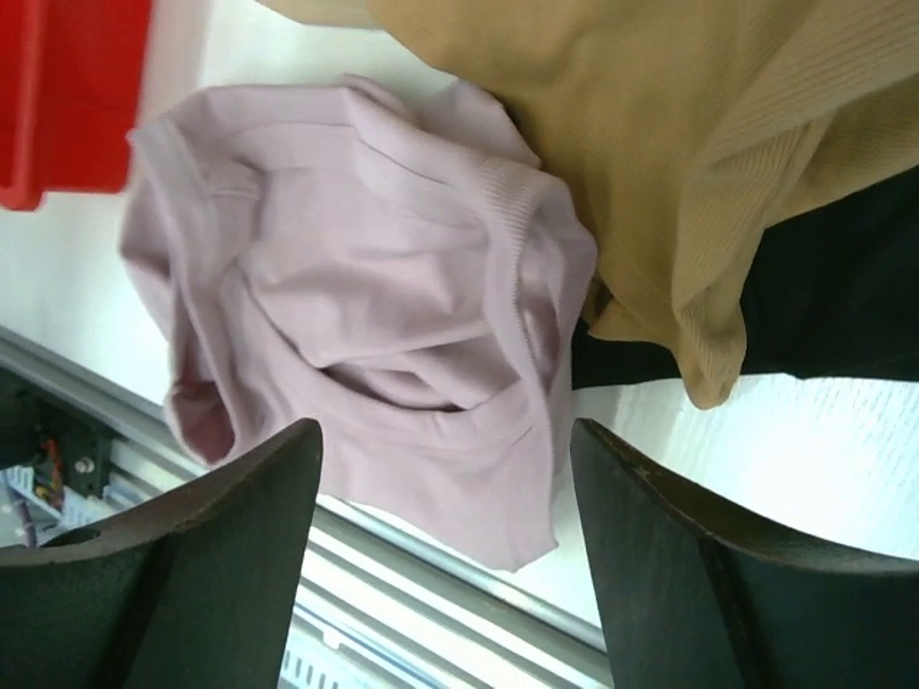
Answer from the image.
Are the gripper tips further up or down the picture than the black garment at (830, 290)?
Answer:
Down
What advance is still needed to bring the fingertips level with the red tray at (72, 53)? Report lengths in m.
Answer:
Around 0.276 metres
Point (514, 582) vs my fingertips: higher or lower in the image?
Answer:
Lower
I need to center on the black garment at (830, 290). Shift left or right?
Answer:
Right
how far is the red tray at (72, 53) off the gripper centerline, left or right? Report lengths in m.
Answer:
Left 0.231 metres
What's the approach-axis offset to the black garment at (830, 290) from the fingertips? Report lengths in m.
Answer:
Around 0.068 metres
